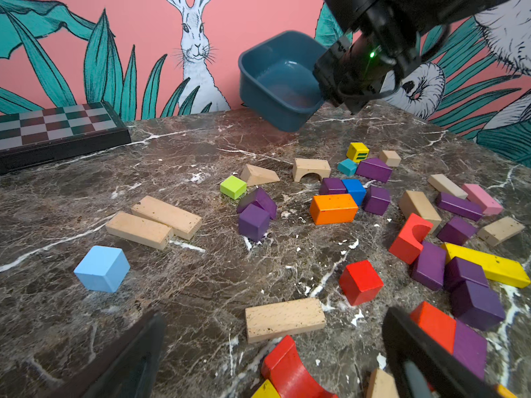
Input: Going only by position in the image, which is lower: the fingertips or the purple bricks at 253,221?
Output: the fingertips
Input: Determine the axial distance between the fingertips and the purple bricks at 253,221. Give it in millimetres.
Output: 167 millimetres
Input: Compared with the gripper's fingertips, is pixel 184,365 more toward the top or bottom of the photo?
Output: bottom
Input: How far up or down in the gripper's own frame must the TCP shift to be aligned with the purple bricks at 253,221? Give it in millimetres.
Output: down: 63 millimetres
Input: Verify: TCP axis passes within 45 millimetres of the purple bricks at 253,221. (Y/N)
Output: N
